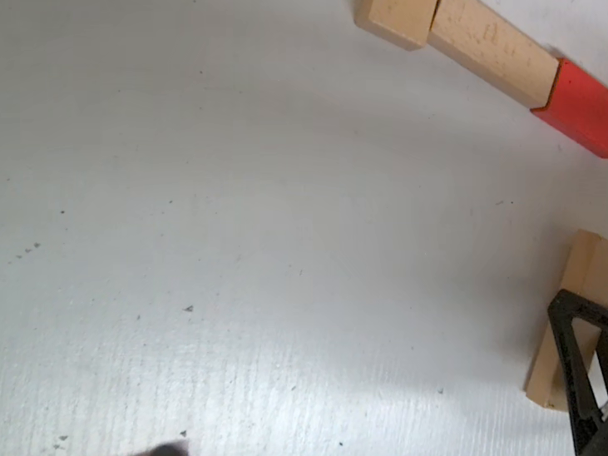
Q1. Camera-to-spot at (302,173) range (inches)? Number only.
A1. 9.2

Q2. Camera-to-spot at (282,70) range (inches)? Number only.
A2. 8.9

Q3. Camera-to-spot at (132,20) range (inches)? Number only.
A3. 8.2

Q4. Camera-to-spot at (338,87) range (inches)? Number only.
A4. 9.2

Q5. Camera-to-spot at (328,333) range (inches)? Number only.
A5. 9.7

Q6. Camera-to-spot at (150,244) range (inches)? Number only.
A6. 8.7

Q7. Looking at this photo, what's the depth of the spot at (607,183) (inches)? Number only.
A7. 11.3

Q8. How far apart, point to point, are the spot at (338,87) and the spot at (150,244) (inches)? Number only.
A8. 3.6

